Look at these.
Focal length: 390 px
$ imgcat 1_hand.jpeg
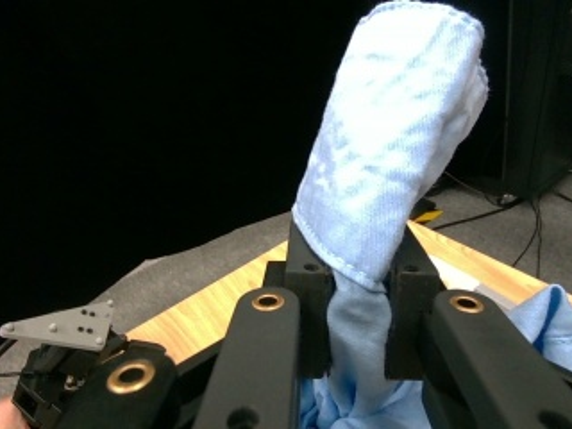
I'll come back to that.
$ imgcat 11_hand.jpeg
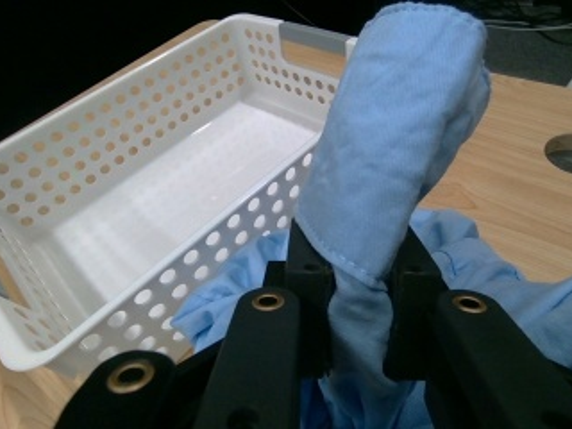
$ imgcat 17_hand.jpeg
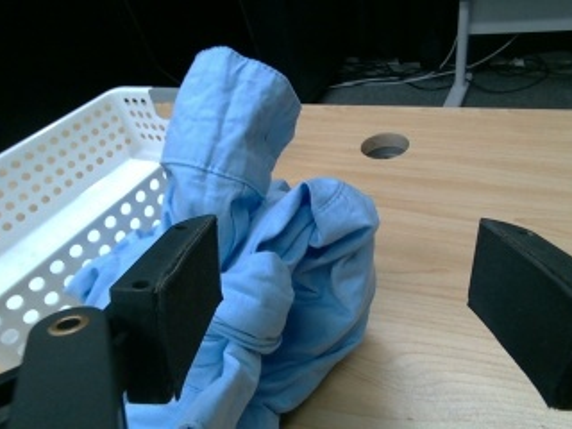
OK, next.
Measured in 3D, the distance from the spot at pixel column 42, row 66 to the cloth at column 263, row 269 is 1510 mm.
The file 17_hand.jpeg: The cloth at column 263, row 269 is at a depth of 153 mm.
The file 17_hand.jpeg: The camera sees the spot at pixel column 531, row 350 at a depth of 72 mm.
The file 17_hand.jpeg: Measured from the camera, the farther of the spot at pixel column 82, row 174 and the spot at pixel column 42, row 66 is the spot at pixel column 42, row 66.
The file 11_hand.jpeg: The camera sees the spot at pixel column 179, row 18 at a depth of 1336 mm.
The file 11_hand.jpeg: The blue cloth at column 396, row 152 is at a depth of 73 mm.
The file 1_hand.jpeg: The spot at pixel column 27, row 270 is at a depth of 1080 mm.
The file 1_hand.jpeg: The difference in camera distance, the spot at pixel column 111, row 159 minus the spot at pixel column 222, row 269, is -423 mm.
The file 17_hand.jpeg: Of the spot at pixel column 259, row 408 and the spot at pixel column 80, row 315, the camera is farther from the spot at pixel column 259, row 408.
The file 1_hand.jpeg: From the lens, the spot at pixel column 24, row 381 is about 319 mm away.
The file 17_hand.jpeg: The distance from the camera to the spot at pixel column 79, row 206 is 445 mm.
